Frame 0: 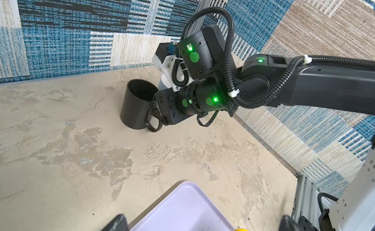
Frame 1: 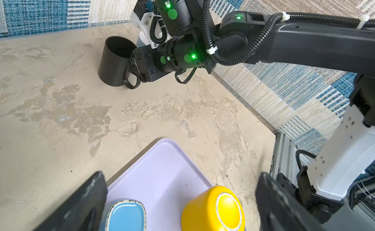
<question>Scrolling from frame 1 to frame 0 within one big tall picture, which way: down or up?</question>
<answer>Up.</answer>
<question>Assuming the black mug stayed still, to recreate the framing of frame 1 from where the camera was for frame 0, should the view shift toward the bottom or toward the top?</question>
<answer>Toward the bottom.</answer>
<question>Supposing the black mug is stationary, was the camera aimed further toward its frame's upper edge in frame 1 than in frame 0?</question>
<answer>No.</answer>
